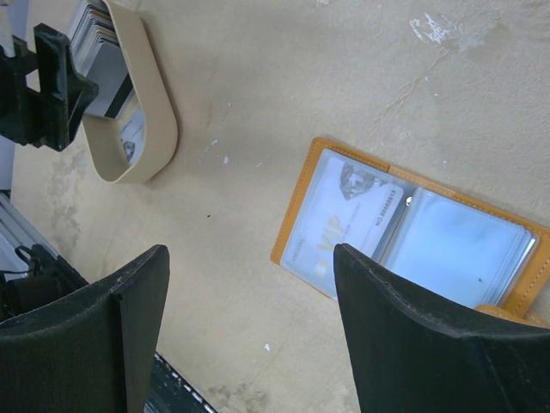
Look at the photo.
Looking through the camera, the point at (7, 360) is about 2.0 inches away.
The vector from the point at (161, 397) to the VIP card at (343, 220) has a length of 11.8 inches.
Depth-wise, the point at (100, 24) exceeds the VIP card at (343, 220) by 3.5 inches.
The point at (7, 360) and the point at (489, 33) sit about 10.0 inches from each other.
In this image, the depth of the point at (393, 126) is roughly 9.6 inches.
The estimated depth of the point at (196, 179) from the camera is 13.9 inches.
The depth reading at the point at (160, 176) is 15.1 inches.
